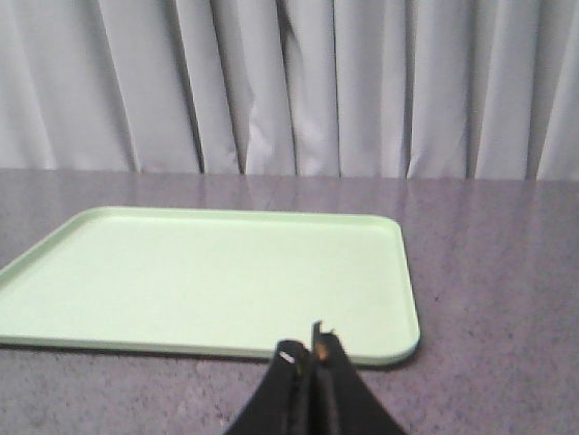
Input: What is the distance that the fingertips are from the green tray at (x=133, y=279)? (Unit: cm) Return JSON.
Output: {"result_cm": 40}
